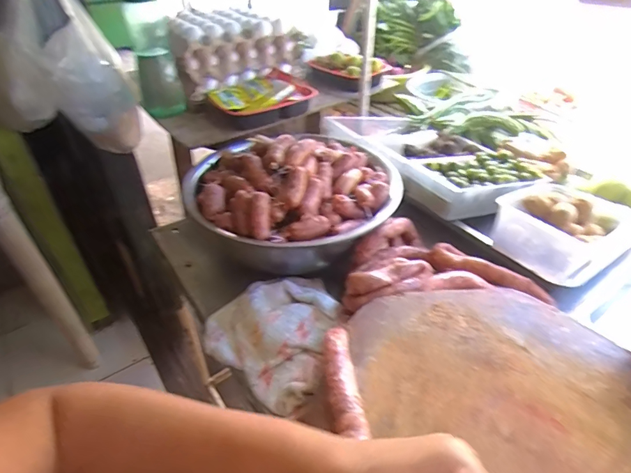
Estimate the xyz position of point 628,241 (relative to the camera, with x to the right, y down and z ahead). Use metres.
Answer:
(0.547, 0.008, 0.707)

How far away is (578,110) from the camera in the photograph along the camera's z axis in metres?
1.177

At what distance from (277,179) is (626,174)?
0.766 metres

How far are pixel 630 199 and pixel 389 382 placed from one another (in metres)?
0.678

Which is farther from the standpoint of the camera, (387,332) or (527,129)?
(527,129)

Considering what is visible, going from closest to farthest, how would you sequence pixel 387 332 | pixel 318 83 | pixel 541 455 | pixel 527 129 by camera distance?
1. pixel 541 455
2. pixel 387 332
3. pixel 527 129
4. pixel 318 83

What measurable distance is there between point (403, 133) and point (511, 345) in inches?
26.08

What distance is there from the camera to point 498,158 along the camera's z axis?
33.15 inches

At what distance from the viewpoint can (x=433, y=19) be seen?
1.291 m

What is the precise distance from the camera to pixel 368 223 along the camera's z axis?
2.046ft

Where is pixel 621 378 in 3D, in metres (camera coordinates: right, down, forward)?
(0.336, 0.155, 0.444)

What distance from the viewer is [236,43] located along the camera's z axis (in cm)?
89.2

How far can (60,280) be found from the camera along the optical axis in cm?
128.8

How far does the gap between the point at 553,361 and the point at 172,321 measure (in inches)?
49.66

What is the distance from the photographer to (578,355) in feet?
1.534

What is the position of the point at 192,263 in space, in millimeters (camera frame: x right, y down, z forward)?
(-219, 47, 720)

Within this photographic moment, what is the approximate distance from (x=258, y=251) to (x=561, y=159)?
0.663 metres

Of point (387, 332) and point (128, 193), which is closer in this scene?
point (387, 332)

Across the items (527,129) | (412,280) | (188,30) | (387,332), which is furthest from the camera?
(527,129)

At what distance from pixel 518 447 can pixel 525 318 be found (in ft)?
0.562

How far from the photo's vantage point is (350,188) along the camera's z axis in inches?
27.03

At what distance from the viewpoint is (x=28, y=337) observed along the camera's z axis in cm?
146.8

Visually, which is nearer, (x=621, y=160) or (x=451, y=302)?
(x=451, y=302)
